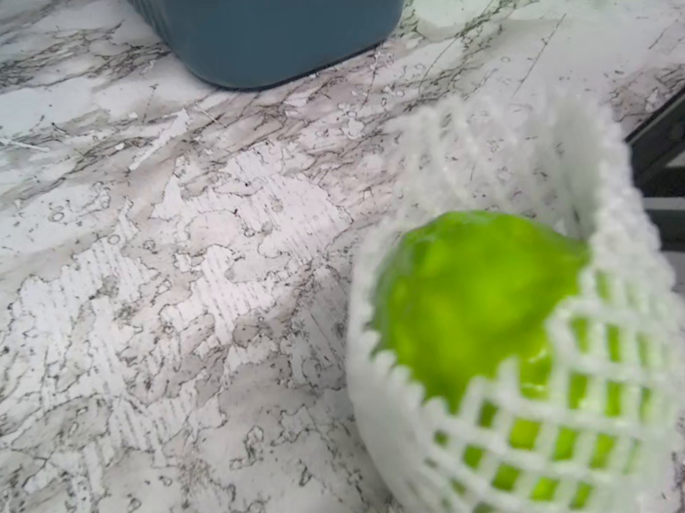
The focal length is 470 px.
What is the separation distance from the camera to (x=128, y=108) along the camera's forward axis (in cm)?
24.4

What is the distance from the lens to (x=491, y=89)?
0.270 metres

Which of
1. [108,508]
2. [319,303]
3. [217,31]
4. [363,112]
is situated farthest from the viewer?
[363,112]

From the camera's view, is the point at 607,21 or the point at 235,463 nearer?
the point at 235,463

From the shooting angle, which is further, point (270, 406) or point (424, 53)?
point (424, 53)

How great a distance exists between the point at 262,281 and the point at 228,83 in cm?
11.9

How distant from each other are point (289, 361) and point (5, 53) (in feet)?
0.821

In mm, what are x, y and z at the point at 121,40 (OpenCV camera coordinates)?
(-133, -121, 281)

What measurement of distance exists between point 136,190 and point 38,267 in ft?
0.167

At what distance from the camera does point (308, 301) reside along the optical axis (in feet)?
0.591

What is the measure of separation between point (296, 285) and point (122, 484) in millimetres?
87

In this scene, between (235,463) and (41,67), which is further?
(41,67)

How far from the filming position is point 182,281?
18.1cm

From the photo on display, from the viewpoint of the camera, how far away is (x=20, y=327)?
16.6 cm

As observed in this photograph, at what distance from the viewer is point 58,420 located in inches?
5.80

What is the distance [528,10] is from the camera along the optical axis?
324 millimetres

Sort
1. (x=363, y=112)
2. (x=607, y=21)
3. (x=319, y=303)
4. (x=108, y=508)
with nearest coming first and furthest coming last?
(x=108, y=508) < (x=319, y=303) < (x=363, y=112) < (x=607, y=21)

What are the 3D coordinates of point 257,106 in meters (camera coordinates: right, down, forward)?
(-0.045, -0.074, 0.250)

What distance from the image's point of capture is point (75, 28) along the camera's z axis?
28.6 centimetres

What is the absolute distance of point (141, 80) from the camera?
0.257 metres

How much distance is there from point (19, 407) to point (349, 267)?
12.6 cm

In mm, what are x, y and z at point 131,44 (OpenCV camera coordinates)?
(-126, -118, 278)
